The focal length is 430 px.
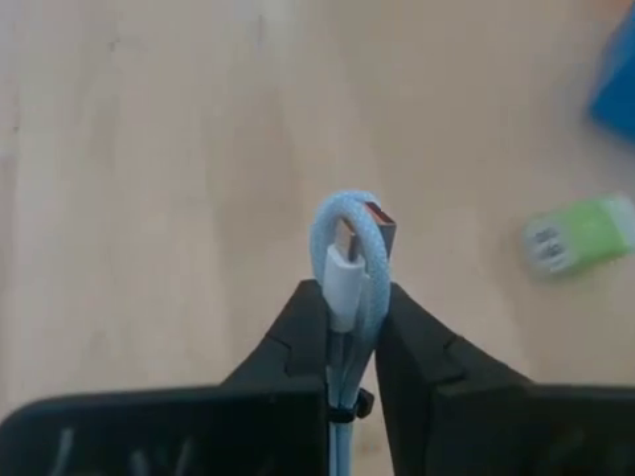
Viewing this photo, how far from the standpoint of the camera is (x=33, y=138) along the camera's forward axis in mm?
219

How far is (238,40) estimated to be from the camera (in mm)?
258

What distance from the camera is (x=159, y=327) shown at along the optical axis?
0.633ft

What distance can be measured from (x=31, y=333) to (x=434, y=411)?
186mm

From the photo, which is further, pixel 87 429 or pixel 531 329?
pixel 531 329

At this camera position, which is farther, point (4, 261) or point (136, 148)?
point (136, 148)

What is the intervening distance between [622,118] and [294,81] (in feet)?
0.67

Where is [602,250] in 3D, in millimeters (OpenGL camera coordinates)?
(134, -6, -202)

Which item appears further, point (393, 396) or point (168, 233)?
point (168, 233)

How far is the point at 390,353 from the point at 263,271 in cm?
13.1

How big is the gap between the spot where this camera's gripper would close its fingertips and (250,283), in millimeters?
105

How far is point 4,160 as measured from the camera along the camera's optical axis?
21.2cm

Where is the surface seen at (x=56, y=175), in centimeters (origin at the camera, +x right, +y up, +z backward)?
(-13.0, 3.1, -21.3)

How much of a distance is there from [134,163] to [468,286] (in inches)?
7.18

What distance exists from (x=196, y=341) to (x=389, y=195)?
0.403 ft

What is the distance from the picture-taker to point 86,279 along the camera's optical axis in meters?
0.20

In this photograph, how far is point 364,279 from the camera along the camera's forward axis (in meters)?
0.09

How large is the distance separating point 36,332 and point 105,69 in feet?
0.48

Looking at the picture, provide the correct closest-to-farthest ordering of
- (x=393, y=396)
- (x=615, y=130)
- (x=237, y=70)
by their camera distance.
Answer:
(x=393, y=396) → (x=237, y=70) → (x=615, y=130)

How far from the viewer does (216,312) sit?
0.20 meters

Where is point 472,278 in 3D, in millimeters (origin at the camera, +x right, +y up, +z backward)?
(80, -21, -222)

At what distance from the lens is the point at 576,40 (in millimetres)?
297

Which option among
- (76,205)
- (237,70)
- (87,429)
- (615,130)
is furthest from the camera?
(615,130)

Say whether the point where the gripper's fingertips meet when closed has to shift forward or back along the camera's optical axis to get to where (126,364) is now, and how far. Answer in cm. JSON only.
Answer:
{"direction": "forward", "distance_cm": 7.6}

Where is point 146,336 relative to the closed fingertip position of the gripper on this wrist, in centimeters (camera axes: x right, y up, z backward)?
(-8.6, -2.5, -8.2)

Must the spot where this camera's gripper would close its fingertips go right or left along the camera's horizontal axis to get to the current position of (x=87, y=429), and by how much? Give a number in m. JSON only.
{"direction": "left", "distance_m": 0.030}

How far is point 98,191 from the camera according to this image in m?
0.21
